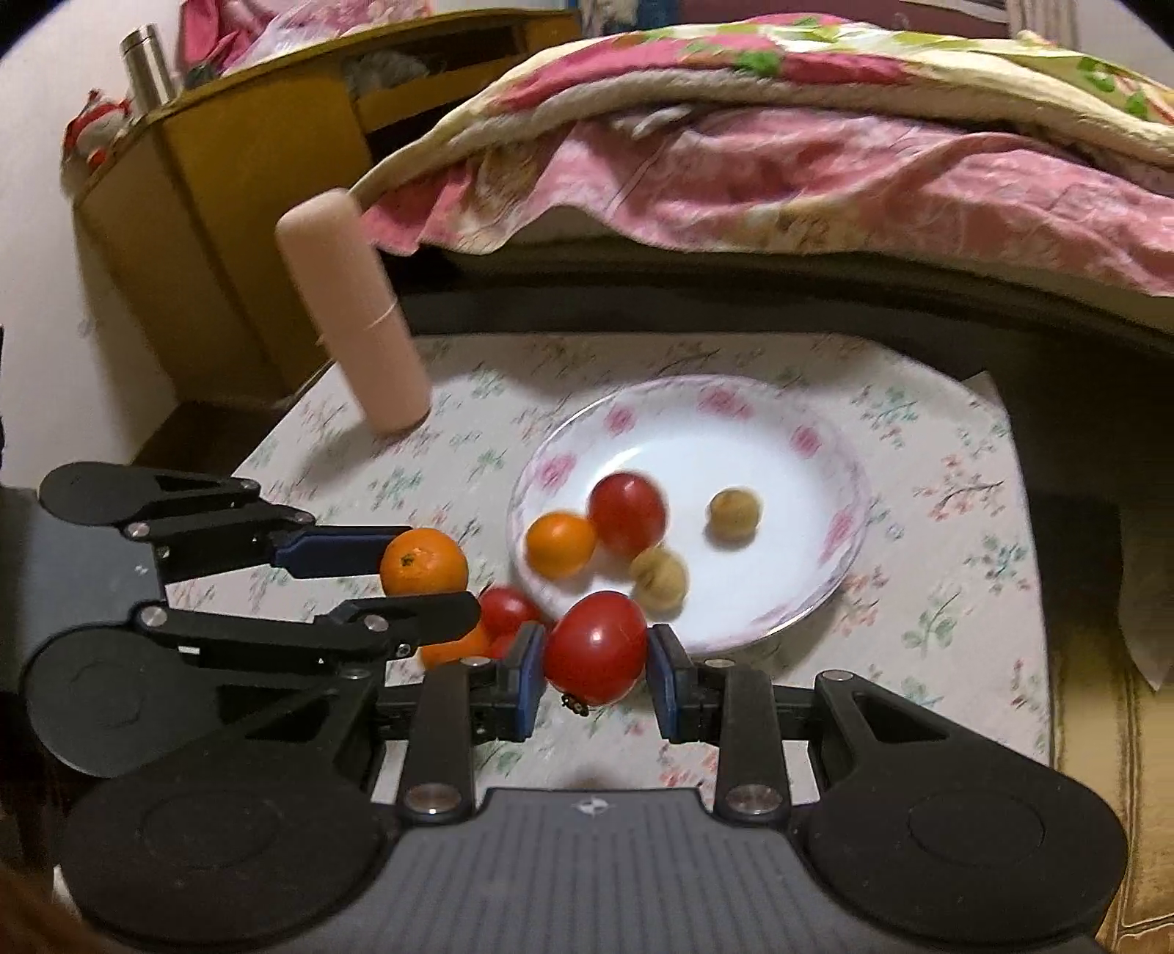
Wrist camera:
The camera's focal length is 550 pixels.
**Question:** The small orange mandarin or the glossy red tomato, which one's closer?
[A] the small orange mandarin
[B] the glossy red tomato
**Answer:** B

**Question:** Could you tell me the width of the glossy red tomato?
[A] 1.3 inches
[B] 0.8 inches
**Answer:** A

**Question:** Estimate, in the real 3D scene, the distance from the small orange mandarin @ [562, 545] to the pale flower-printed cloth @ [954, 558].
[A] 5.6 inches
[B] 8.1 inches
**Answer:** B

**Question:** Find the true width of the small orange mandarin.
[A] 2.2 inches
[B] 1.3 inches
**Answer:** B

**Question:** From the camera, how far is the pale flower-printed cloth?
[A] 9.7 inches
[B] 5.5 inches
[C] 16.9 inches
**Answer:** A

